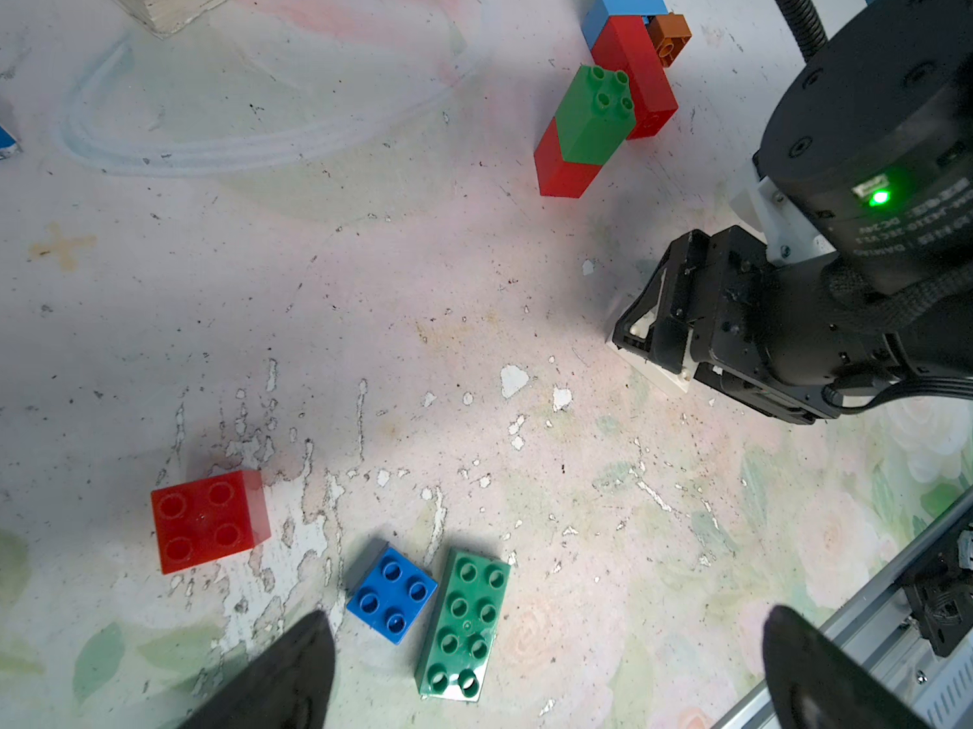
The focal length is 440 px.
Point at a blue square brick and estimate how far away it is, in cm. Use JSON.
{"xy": [394, 591], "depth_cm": 21.7}
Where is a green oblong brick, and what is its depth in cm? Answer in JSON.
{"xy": [594, 112], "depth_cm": 25.3}
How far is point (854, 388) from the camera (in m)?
0.184
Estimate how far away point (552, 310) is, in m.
0.301
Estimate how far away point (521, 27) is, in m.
0.337
